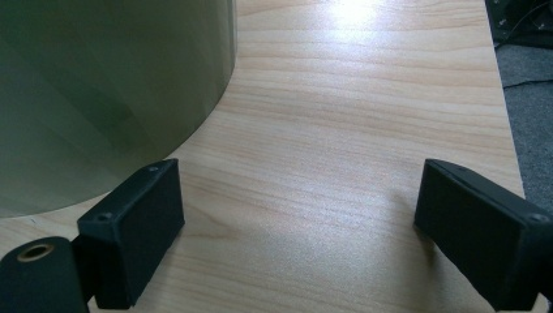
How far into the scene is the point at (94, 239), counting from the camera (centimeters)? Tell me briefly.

I'd estimate 6.2 centimeters.

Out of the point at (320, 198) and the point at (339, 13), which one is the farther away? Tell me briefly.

Farther: the point at (339, 13)

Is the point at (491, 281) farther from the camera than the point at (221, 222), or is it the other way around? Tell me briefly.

I'd go with the point at (221, 222).

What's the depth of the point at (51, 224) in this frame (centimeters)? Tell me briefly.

Somewhere near 12.7 centimeters.

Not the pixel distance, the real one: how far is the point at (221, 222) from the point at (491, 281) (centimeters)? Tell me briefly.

I'd say 9.0 centimeters.

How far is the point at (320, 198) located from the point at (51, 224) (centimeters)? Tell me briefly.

roughly 12.1 centimeters

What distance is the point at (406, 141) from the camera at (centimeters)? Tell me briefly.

It's 13.0 centimeters away.

